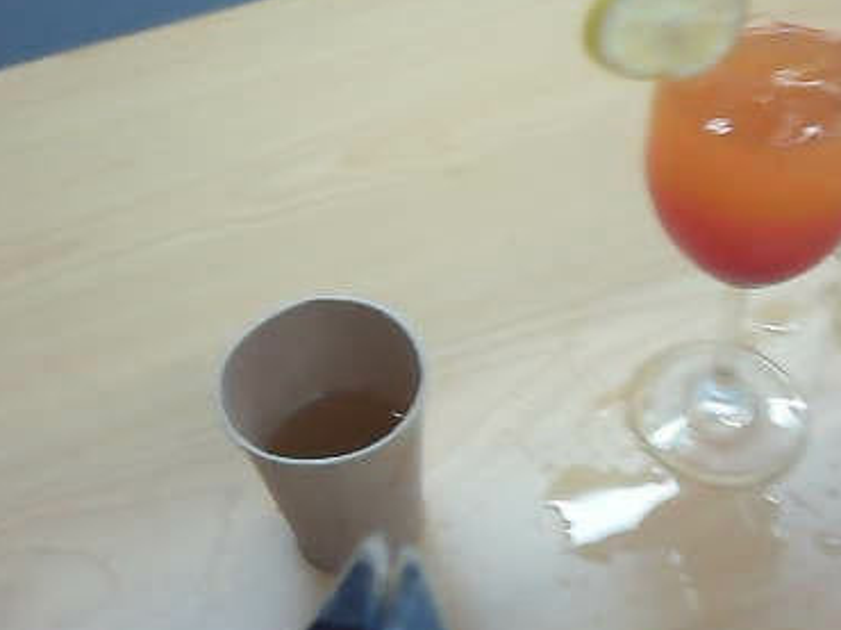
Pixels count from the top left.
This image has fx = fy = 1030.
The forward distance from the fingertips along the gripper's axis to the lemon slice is 240 mm.
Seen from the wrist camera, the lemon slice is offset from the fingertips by 64 mm to the right.
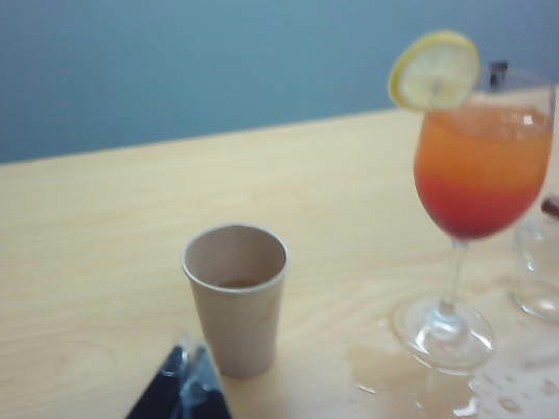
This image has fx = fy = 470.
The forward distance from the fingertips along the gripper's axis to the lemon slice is 219 mm.
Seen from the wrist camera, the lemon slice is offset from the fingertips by 130 mm to the right.
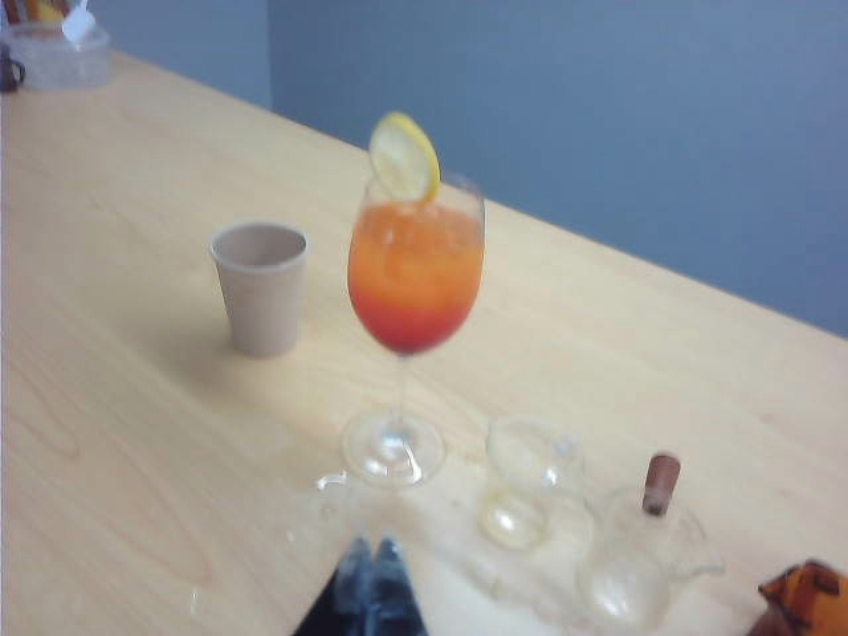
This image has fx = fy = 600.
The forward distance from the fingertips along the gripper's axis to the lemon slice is 269 mm.
